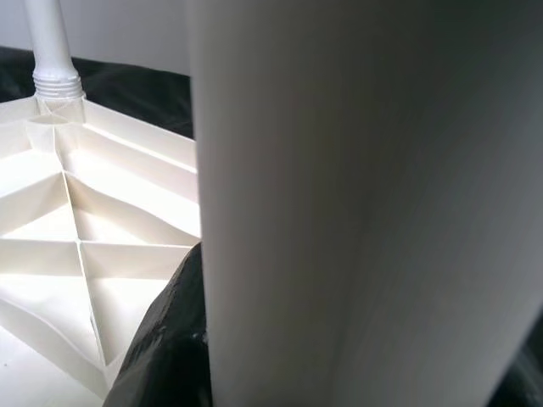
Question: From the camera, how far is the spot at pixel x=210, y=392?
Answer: approximately 7 centimetres

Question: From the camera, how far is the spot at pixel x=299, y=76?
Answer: approximately 5 centimetres

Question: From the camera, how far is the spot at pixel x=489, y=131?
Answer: approximately 5 centimetres

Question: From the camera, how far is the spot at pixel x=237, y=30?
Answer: approximately 5 centimetres

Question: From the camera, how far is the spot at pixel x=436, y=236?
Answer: approximately 5 centimetres

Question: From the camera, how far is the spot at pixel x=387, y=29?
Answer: approximately 4 centimetres

